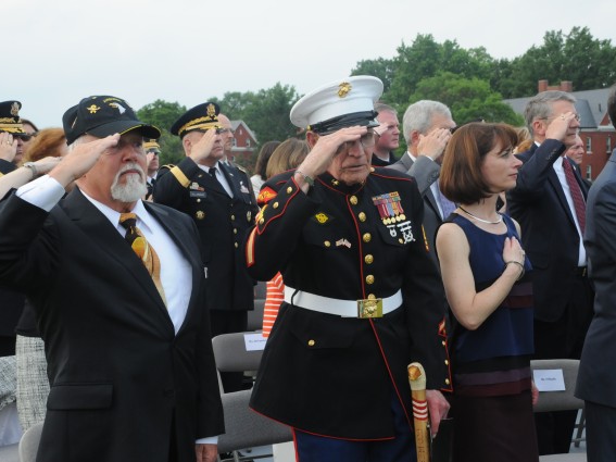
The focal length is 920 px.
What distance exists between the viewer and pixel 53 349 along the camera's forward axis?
9.85ft

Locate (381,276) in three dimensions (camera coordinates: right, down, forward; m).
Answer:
(0.28, 0.17, 3.48)

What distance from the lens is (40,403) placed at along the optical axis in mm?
4370

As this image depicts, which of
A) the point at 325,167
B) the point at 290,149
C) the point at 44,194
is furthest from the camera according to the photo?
the point at 290,149

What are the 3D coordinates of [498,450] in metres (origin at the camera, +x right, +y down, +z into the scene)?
(0.78, 0.90, 3.79)

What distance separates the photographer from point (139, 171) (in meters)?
3.14

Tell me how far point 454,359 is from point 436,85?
6684 centimetres

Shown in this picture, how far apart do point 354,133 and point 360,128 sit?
0.13ft

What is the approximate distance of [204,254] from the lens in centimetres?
697

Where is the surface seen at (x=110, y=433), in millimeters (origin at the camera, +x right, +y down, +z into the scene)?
(-634, 648, 2945)

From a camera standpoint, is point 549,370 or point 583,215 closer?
point 549,370

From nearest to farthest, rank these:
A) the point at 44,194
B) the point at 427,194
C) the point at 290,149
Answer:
1. the point at 44,194
2. the point at 427,194
3. the point at 290,149

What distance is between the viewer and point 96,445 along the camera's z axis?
293 centimetres

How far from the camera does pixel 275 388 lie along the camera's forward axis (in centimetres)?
349

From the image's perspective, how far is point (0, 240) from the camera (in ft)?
8.83

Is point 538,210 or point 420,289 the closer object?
point 420,289

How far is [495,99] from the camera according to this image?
210 feet

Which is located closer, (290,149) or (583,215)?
(583,215)

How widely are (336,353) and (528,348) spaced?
3.17ft

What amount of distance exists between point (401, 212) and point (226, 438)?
1.43 meters

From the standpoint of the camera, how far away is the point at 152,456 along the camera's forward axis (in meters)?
3.00

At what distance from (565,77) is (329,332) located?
80555 millimetres

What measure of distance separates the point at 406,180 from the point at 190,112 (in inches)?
151
